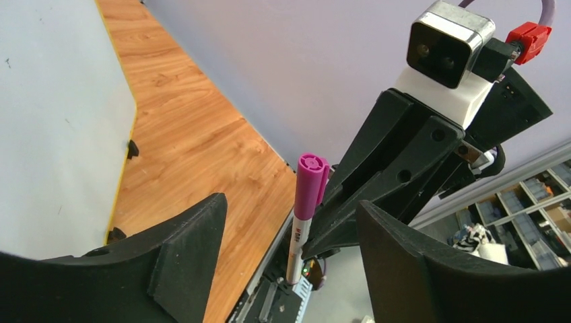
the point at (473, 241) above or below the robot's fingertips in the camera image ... below
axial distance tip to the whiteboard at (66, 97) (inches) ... 6
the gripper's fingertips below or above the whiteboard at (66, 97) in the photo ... below
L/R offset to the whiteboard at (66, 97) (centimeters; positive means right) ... -24
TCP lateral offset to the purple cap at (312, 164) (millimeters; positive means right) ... +10
